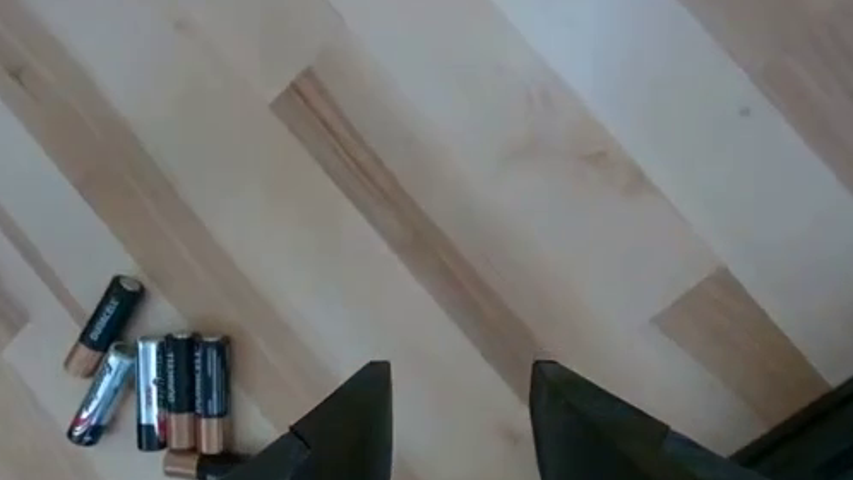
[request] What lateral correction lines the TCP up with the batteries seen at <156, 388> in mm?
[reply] Left by 115 millimeters.
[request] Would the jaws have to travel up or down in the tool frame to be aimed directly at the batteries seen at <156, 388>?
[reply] Down.
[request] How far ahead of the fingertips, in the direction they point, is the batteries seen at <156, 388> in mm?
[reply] 110 millimeters.
